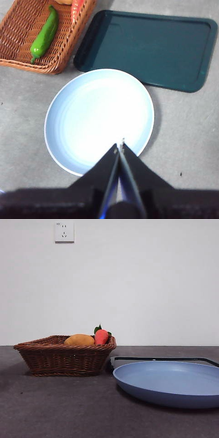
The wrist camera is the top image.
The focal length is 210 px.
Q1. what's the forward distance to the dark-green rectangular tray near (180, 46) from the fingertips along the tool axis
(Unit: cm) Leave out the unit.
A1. 31.2

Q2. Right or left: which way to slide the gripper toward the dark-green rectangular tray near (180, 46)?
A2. right

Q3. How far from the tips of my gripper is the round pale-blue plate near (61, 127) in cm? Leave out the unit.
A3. 29.3

